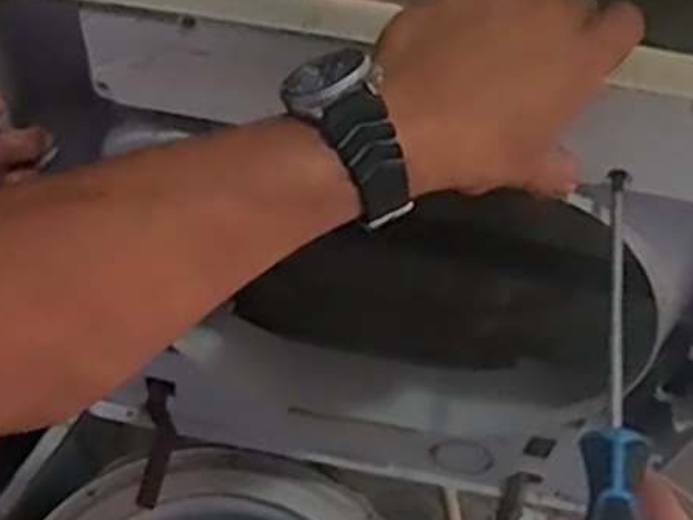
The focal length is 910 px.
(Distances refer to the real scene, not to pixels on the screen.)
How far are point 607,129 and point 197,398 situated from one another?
456 mm

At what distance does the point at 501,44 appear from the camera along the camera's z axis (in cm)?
40.7

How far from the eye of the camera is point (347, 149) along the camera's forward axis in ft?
1.24

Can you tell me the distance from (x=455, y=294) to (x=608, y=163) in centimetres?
27.5

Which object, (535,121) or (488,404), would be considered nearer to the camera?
(535,121)

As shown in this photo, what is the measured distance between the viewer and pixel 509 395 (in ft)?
2.49

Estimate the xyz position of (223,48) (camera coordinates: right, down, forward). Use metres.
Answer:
(-0.063, -0.107, 0.465)

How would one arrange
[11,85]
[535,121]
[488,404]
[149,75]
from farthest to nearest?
[488,404], [11,85], [149,75], [535,121]

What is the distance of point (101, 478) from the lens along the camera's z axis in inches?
34.26

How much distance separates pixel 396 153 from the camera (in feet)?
1.25

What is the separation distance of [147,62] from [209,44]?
4.2cm

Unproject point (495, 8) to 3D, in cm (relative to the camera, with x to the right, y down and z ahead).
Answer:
(6.5, -11.0, 41.6)

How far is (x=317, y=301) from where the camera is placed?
766 millimetres

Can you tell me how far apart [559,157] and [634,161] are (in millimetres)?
52

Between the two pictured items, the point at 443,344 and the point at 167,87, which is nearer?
the point at 167,87

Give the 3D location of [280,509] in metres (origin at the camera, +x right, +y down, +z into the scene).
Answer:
(-0.066, 0.248, 0.883)

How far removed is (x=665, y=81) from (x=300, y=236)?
19.5 centimetres

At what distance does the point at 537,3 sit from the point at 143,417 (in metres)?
0.57

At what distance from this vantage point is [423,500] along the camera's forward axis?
1.67m

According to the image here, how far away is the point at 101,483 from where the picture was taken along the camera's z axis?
2.850 ft

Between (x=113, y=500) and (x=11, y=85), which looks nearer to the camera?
(x=11, y=85)

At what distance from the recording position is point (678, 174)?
0.49 m

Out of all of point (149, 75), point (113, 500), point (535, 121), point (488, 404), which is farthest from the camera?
point (113, 500)
